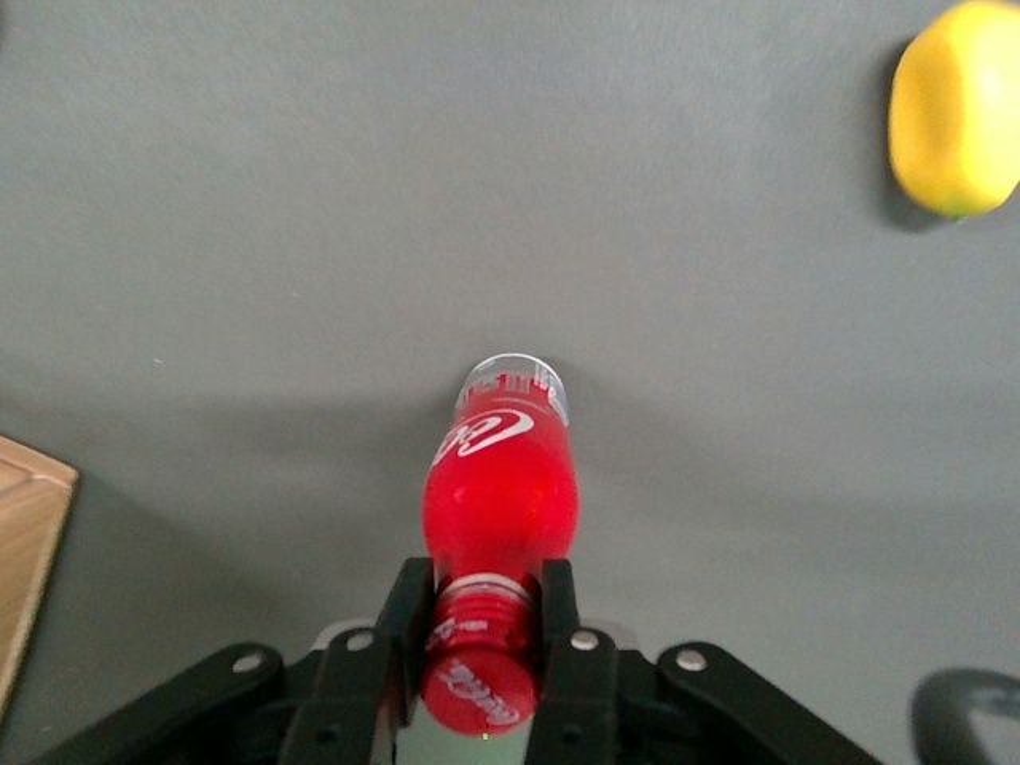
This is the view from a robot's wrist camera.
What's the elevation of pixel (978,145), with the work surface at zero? ~4.2 cm
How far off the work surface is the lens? ~31.1 cm
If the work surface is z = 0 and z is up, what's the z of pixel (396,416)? ~0.0 cm
